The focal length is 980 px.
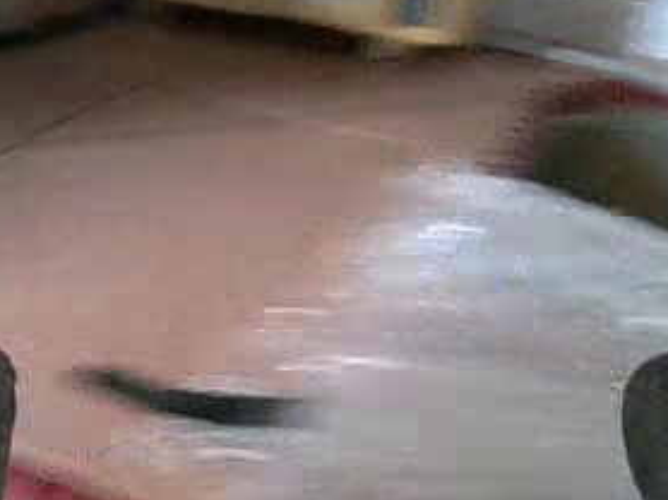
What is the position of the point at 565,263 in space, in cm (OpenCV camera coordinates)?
(6.4, 0.4, 27.9)

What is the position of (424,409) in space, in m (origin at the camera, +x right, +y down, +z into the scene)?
(0.021, 0.037, 0.226)

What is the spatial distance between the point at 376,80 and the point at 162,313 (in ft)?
0.94

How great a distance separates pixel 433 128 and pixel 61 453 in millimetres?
300

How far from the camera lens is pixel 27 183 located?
36.1 cm

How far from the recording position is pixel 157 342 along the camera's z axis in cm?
26.9

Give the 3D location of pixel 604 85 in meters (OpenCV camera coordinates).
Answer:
(0.159, -0.097, 0.603)

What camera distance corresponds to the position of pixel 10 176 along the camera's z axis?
0.36 meters

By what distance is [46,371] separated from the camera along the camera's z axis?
251mm

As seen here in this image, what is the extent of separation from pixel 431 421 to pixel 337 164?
211 millimetres

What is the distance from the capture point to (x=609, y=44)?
667 millimetres

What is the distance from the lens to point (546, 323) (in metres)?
0.26

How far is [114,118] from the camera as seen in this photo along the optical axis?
43.6 cm

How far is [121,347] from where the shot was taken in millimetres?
266

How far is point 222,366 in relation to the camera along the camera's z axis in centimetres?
25.9

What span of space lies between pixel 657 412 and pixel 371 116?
39.0 cm

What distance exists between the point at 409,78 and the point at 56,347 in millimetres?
335
